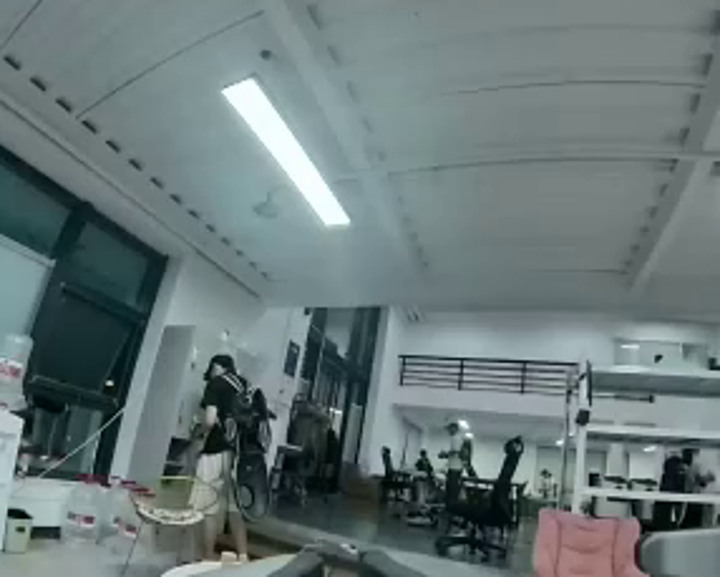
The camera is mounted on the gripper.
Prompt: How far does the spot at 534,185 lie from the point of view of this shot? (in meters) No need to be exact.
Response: It's about 2.47 meters away.

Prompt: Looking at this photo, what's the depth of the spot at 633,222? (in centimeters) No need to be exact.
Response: I'd say 253 centimeters.

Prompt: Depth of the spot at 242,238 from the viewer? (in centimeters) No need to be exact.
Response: Approximately 367 centimeters.

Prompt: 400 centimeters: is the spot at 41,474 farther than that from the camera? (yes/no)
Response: no

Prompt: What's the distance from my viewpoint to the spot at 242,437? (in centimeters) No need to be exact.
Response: The camera is 231 centimeters from the spot at 242,437.

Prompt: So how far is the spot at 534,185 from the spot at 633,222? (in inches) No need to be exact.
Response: Best guess: 33 inches.

